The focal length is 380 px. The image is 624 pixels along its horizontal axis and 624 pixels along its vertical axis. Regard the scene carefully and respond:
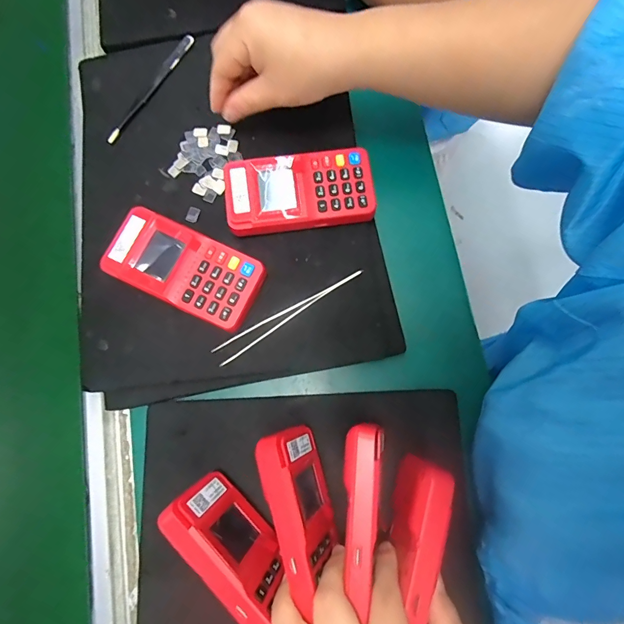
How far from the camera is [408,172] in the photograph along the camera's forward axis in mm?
355

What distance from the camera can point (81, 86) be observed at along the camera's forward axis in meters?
0.379

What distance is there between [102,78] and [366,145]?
0.859ft

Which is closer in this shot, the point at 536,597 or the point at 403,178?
the point at 536,597

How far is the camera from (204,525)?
243 mm

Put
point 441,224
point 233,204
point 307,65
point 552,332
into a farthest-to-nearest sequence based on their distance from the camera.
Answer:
point 441,224 > point 233,204 > point 307,65 > point 552,332

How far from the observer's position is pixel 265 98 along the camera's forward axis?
0.301 metres

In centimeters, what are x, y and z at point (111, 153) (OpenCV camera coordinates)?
(-18.0, -14.2, 35.0)

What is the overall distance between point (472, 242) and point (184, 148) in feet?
3.150

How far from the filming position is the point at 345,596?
216 millimetres

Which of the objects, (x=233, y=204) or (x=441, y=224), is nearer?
(x=233, y=204)

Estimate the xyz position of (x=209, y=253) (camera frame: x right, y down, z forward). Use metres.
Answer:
(-0.082, -0.047, 0.310)

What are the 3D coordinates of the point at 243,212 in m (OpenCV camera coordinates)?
(-0.055, -0.080, 0.312)

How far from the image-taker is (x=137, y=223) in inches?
12.29

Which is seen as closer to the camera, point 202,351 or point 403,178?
point 202,351

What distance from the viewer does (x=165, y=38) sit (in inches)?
15.24

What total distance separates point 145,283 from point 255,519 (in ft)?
0.647

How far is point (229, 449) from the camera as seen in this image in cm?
31.0

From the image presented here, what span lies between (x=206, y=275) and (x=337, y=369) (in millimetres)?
131

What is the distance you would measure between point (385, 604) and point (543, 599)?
0.083m

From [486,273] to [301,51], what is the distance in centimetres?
99.0

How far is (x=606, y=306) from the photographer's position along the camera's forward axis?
0.183 m

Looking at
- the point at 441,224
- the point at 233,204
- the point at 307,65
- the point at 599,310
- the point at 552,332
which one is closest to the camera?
the point at 599,310
